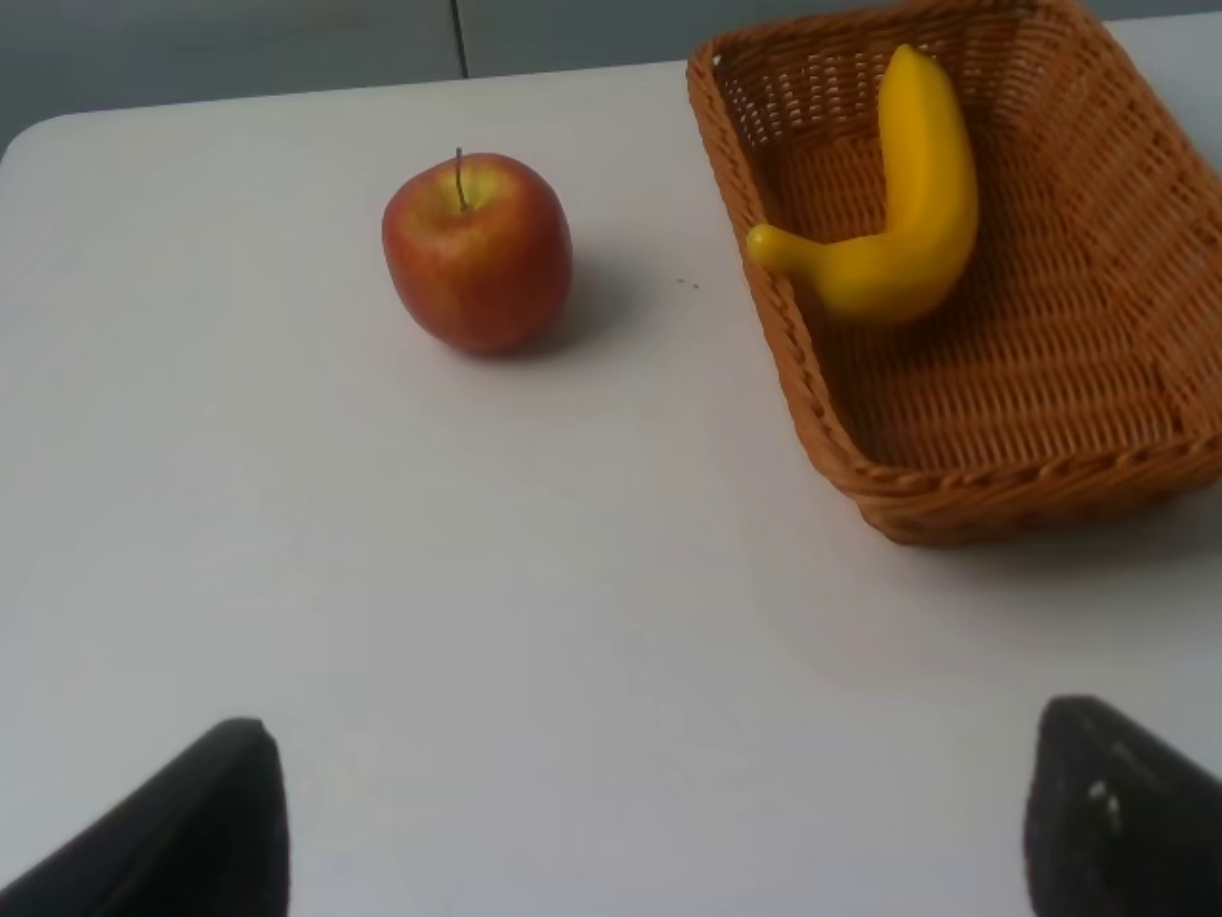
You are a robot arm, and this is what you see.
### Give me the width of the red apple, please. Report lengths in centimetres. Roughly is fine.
8 cm

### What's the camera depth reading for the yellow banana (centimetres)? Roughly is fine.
50 cm

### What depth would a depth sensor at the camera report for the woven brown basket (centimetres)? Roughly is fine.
38 cm

